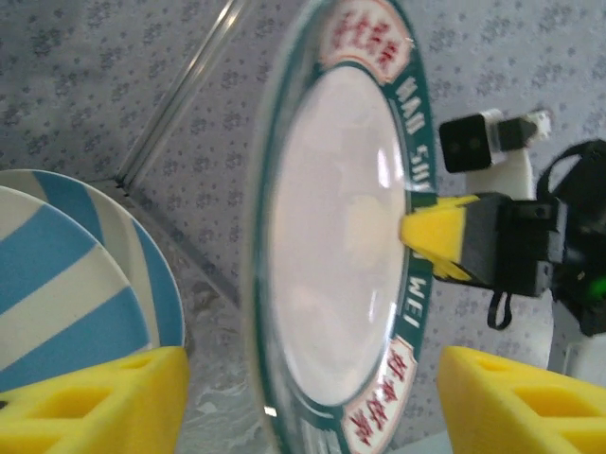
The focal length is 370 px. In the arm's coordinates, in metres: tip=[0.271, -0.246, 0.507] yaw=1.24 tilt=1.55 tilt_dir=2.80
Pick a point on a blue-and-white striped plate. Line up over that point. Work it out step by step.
Blue-and-white striped plate: pixel (67, 284)
Where the gripper would land: (289, 388)
Gap right in the image ≈ -0.082 m
Gap up in the image ≈ 0.109 m
Image right, in the arm's axes = (cos(yaw), sin(yaw)) = (cos(1.24), sin(1.24)) = (0.325, 0.946)
Image up, in the arm's axes = (-sin(yaw), cos(yaw)) = (-0.946, 0.325)
Move = gap right · image right + gap up · image up = -0.082 · (0.325, 0.946) + 0.109 · (-0.946, 0.325) = (-0.130, -0.042) m
Goal = tip + move = (0.271, -0.246) + (-0.130, -0.042) = (0.141, -0.288) m
Distance to move = √((-0.130)² + (-0.042)²) = 0.137 m
Lined up already (within 0.02 m)? 0.137 ≥ 0.02, so no
